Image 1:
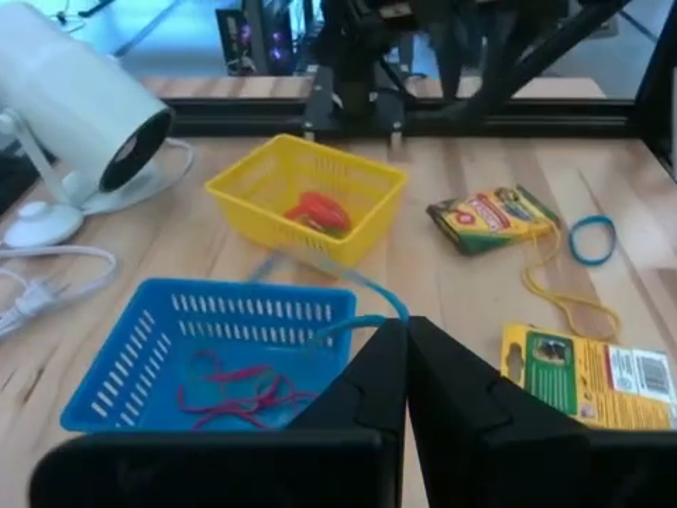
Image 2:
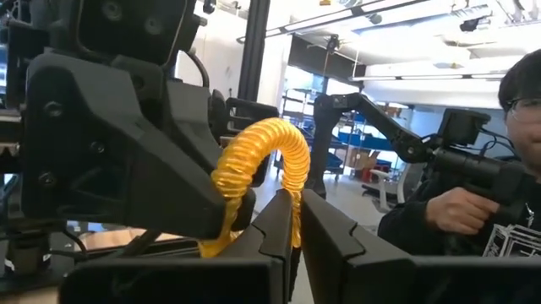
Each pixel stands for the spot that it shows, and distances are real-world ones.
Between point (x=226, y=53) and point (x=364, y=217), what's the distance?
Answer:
312.5 centimeters.
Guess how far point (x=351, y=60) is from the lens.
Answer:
497.9 centimeters.
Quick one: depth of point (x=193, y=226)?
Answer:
7.5 centimeters.
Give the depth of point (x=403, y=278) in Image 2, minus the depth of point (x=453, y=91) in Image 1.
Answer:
-29.2 centimeters.
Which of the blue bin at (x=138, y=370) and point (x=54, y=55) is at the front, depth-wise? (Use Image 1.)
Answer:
The blue bin at (x=138, y=370).
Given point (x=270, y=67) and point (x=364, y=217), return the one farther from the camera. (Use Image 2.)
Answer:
Point (x=270, y=67).
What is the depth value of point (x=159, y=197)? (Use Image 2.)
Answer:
8.0 centimeters.
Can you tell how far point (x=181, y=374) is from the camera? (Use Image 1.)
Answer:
33.4 centimeters.
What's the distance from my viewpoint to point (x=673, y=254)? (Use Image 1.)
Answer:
39.8 centimeters.
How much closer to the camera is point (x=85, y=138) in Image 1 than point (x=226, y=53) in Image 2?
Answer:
382.3 centimeters.
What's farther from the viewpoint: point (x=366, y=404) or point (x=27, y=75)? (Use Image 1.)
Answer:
Point (x=27, y=75).
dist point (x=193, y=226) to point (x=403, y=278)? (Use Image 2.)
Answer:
5.4 centimeters.
